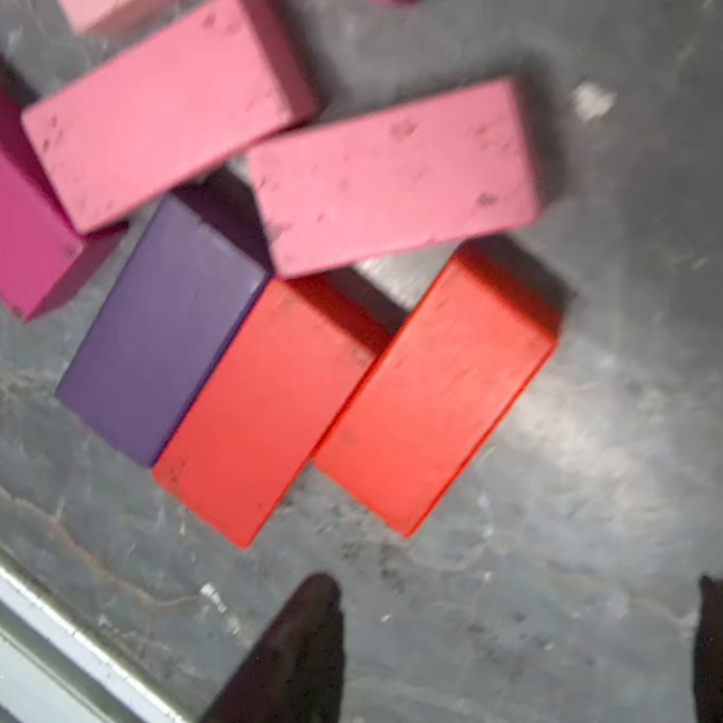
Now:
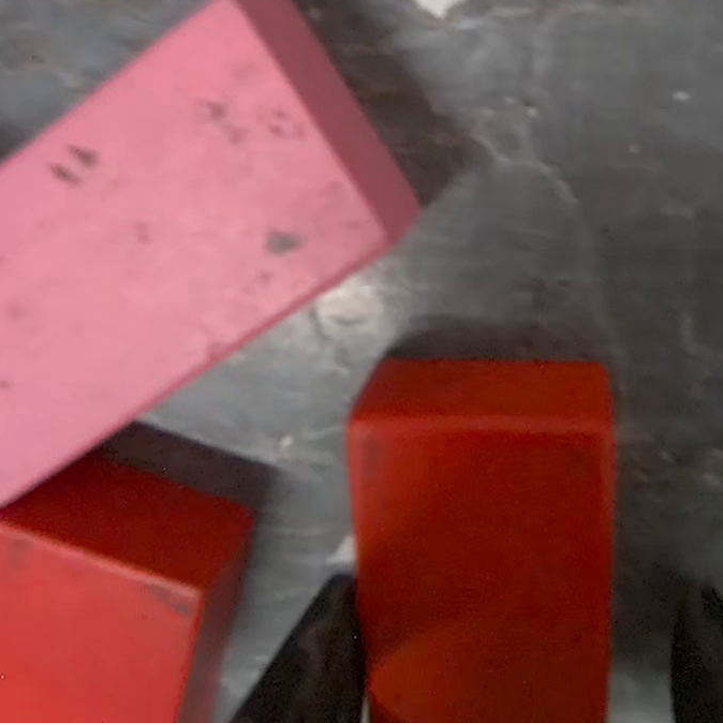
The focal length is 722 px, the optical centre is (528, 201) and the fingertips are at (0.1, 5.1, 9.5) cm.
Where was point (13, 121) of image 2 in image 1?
[352, 86]
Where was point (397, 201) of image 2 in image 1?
[539, 199]
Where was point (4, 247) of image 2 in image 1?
[351, 153]
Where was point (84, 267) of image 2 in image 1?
[386, 177]
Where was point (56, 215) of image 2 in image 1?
[383, 147]
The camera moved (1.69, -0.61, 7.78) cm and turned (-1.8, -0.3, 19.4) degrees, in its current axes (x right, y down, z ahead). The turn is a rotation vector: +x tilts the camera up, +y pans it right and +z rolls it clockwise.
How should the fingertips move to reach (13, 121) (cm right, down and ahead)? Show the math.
In image 1: (352, 86)
Lens distortion: small
With the camera's turn undone = (352, 86) rotated by (1.8, 0.3, -19.4) degrees = (323, 128)
Disparity in x = 323 - 13 = 310 px
Pixels from centre = 323 - 528 = -205 px
Depth = (focal length * move right - pixels from centre * move ahead) / disparity = (722 * 1.69 - (-205) * 7.78) / 310 = (1220.18 - (-1594.9)) / 310 = 2815.08 / 310 = 9.1 cm
Right of the camera = (x - centre x) * depth / focal length = (13 - 528) * 9.1 / 722 = -6.5 cm
Down from the camera = (y - centre y) * depth / focal length = (121 - 201) * 9.1 / 722 = -1.0 cm
Offset = (right, down, depth) - fingertips = (-6.5, -1.0, 9.1) - (0.1, 5.1, 9.5) = (-6.6, -6.1, -0.4) cm
Between the fingers? no
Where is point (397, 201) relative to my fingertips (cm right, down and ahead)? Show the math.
In image 1: (539, 199)
Lens distortion: small
With the camera's turn undone = (539, 199) rotated by (1.8, 0.3, -19.4) degrees = (538, 173)
Disparity in x = 538 - 397 = 141 px
Pixels from centre = 538 - 528 = 10 px
Depth = (focal length * move right - pixels from centre * move ahead) / disparity = (722 * 1.69 - 10 * 7.78) / 141 = (1220.18 - 77.8) / 141 = 1142.38 / 141 = 8.1 cm
Right of the camera = (x - centre x) * depth / focal length = (397 - 528) * 8.1 / 722 = -1.5 cm
Down from the camera = (y - centre y) * depth / focal length = (201 - 201) * 8.1 / 722 = 0.0 cm
Offset = (right, down, depth) - fingertips = (-1.5, 0.0, 8.1) - (0.1, 5.1, 9.5) = (-1.6, -5.1, -1.4) cm
Between the fingers? no
